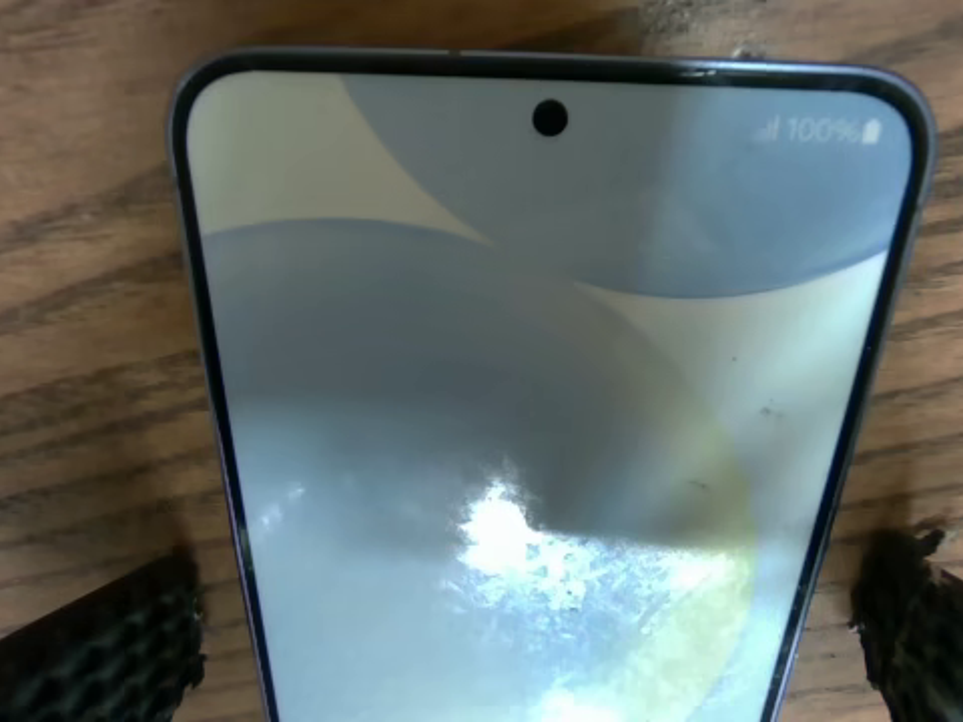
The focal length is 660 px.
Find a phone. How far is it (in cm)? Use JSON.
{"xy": [546, 257], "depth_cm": 6.8}
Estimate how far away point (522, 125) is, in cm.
6.3
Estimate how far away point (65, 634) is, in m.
0.069
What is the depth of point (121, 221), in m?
0.075
